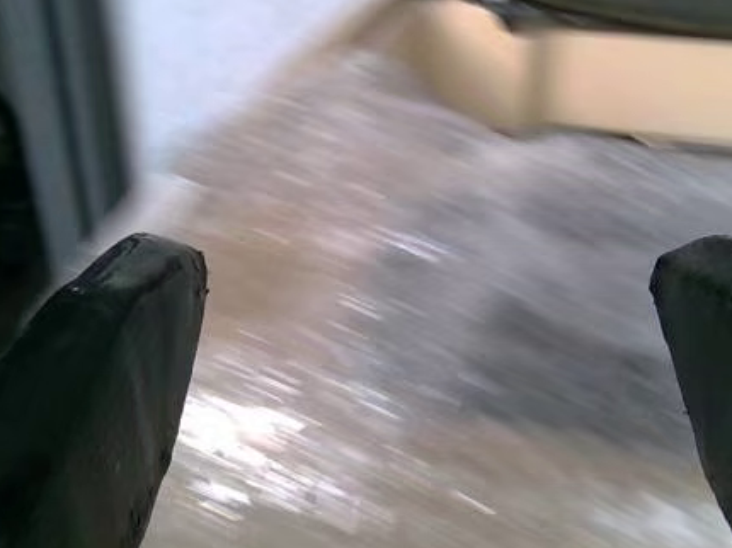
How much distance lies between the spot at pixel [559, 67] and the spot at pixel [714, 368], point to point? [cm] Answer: 40.0 cm
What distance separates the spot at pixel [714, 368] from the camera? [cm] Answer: 8.7 cm
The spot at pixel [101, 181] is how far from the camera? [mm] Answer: 816 mm
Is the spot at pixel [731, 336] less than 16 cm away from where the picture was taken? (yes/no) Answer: Yes
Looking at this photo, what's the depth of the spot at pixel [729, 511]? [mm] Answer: 86 mm
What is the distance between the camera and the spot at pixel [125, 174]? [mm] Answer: 804 mm
